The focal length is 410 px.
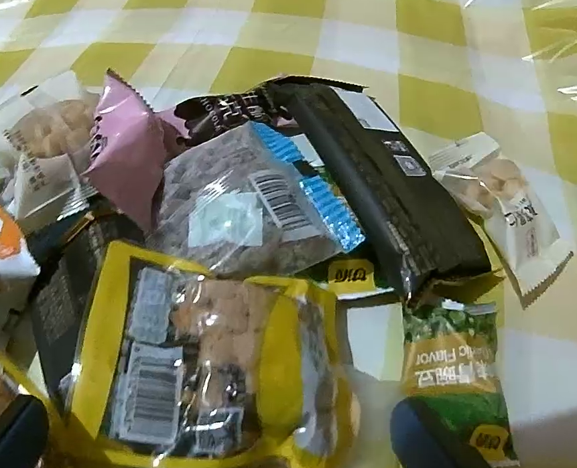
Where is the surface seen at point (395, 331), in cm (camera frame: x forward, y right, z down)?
(16.0, 4.4, 3.8)

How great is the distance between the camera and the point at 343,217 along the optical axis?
15.7 centimetres

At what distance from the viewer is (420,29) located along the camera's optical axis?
0.283m

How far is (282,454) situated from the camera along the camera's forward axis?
109 millimetres

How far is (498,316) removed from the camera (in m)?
0.167

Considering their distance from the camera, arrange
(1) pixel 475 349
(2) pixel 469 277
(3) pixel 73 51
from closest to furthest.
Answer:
(1) pixel 475 349 < (2) pixel 469 277 < (3) pixel 73 51

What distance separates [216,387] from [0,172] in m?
0.138

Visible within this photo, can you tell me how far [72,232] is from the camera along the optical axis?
5.71 inches

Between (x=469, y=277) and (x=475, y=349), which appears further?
(x=469, y=277)

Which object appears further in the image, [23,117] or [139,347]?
[23,117]

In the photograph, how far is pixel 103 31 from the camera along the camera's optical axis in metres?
0.279

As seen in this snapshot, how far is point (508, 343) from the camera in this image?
6.28 inches

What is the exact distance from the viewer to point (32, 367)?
0.138m

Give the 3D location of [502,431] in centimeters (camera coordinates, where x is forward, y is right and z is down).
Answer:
(12.3, 8.1, 6.7)

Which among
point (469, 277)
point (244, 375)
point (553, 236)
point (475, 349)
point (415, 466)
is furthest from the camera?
point (553, 236)

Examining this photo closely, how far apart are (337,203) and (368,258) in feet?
0.084

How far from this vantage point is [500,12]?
280 millimetres

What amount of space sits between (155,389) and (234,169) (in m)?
0.089

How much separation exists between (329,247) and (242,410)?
0.070 meters

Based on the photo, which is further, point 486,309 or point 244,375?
point 486,309

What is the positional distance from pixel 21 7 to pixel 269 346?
0.414 metres

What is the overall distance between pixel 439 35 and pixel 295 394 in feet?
0.947

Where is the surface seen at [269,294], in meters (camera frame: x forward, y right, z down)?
(0.128, -0.006, 0.019)
